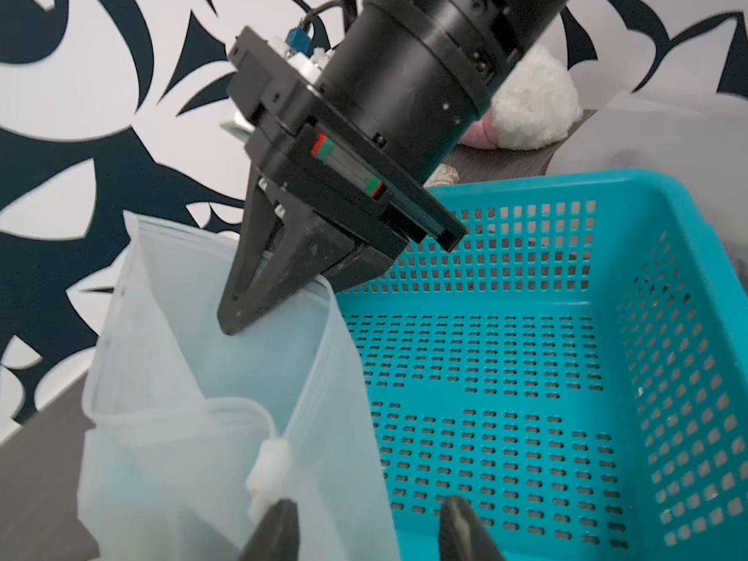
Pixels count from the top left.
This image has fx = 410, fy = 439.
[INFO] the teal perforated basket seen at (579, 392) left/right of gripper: right
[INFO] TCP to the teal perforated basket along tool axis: 17.9 centimetres
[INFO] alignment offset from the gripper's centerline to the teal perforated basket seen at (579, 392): right 16.3 centimetres, then down 11.4 centimetres
